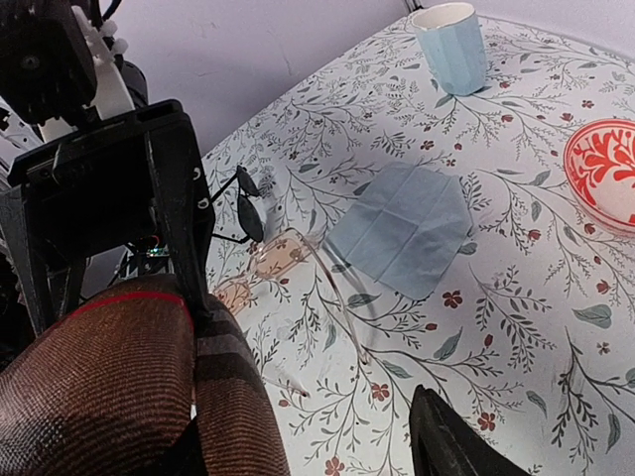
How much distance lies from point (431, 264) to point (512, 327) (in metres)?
0.09

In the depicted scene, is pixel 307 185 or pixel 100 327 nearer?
pixel 100 327

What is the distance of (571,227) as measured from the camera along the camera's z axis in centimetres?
23.8

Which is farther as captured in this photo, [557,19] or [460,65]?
[557,19]

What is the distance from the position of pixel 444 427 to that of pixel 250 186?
0.43 m

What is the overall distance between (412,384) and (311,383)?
3.57 inches

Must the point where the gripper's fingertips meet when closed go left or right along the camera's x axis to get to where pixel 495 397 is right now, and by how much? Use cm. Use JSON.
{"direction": "right", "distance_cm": 12.6}

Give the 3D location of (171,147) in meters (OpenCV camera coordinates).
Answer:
(-0.063, -0.038, 0.132)

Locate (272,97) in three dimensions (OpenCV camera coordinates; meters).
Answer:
(-0.108, -0.321, 0.736)

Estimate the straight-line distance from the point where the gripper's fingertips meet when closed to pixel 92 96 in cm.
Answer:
13.8

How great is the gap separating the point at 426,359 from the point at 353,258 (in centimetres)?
12.8

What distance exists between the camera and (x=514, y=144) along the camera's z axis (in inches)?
12.42

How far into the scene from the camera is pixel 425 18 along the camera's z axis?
35.9cm

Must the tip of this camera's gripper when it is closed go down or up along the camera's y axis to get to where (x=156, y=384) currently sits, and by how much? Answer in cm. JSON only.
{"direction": "up", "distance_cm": 2.0}

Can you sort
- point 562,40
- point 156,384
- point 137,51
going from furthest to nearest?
point 137,51 → point 562,40 → point 156,384

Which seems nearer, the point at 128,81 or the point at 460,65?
the point at 128,81

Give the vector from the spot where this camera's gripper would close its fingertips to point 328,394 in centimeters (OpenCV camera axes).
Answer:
(0.7, 8.2, 17.4)

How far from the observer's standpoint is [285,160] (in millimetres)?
505

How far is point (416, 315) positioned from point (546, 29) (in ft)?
1.70

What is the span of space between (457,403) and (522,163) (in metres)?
0.24

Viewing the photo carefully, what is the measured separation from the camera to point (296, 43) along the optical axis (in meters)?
0.68

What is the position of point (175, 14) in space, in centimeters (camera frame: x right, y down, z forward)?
(-28.9, -44.5, 53.6)

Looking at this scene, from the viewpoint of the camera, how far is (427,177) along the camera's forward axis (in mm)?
350

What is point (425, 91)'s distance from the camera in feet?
1.45

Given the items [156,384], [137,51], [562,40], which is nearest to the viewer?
[156,384]

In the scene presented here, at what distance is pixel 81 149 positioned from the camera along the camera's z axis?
12.5 centimetres

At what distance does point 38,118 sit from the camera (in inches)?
3.75
